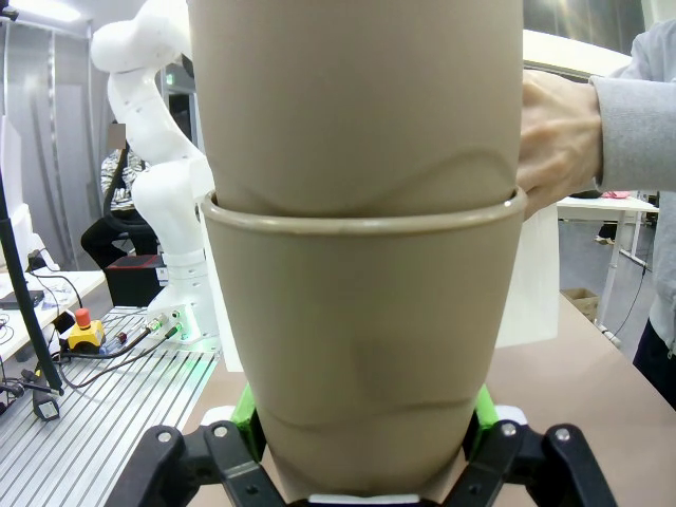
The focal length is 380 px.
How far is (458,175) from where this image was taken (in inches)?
2.52

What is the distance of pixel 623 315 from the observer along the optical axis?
2283mm

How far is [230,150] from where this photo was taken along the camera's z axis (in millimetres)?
68

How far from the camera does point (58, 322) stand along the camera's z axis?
0.776 m

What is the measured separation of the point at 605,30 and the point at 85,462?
828.5 centimetres

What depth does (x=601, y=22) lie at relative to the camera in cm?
461.1

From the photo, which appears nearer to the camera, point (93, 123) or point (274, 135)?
point (274, 135)

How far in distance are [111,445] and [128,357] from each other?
0.274 m

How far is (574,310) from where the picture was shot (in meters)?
0.591

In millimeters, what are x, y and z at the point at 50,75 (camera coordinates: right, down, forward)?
(-2733, -1841, 2518)

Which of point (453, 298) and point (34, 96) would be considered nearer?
point (453, 298)

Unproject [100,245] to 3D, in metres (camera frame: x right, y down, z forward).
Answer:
(-1.933, -0.190, 2.685)

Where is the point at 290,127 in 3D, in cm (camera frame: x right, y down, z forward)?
(-0.8, -2.4, 6.0)

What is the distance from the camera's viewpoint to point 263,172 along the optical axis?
6.6 centimetres

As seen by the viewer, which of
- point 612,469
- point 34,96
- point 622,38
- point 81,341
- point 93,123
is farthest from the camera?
point 622,38

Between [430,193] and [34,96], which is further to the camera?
[34,96]

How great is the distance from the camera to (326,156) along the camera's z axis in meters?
0.061

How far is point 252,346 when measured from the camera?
0.085m

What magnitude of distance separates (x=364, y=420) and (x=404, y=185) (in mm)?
56

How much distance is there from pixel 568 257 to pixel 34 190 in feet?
18.189

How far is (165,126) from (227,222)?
0.740m

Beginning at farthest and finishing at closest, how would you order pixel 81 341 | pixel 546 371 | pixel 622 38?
1. pixel 622 38
2. pixel 81 341
3. pixel 546 371

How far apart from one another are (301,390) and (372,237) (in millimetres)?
42
